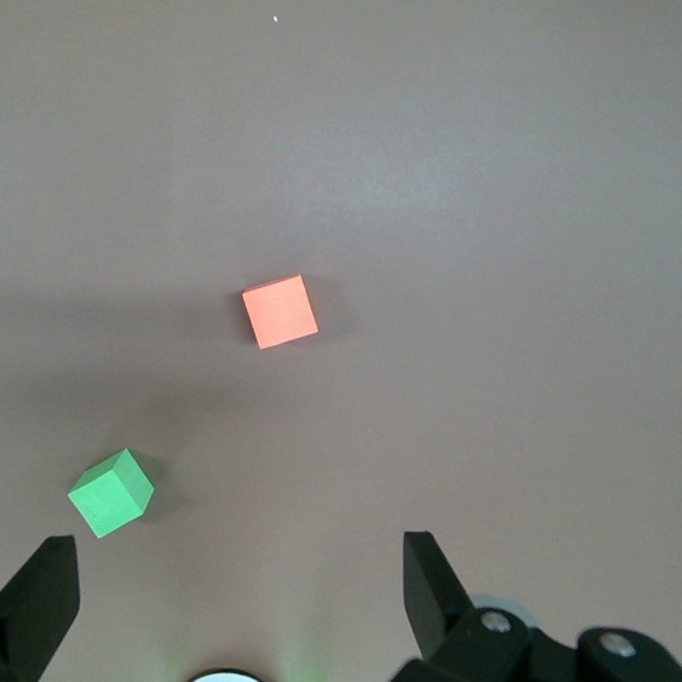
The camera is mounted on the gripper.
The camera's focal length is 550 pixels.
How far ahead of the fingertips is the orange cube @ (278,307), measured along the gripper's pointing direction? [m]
approx. 0.40m
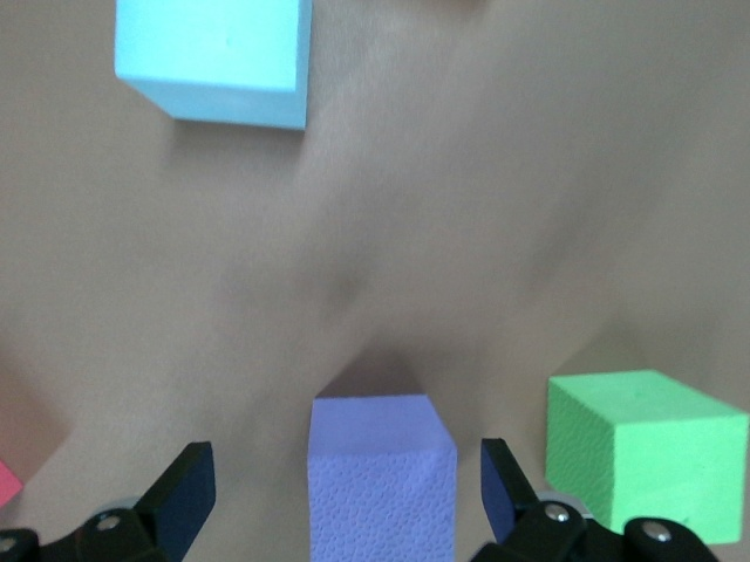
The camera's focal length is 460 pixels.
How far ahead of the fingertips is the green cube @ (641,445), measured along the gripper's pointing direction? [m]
approx. 0.02m
